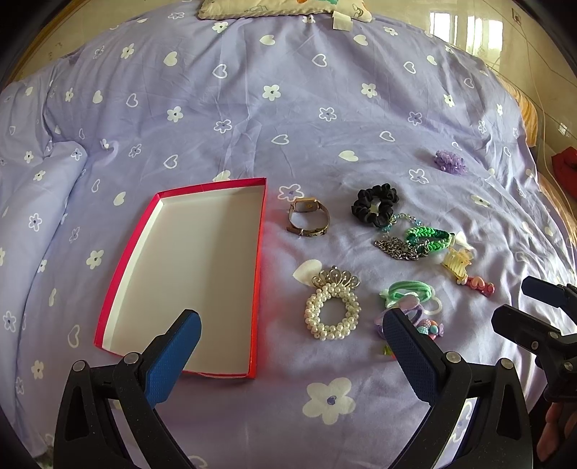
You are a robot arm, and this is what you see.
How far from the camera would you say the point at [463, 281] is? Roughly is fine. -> 0.22 m
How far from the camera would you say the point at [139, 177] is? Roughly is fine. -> 0.40 m
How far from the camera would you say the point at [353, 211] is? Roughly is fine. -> 0.30 m
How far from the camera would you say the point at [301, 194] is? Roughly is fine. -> 0.35 m
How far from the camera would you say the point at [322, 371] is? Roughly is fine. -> 0.18 m
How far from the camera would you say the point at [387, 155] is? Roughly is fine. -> 0.40 m
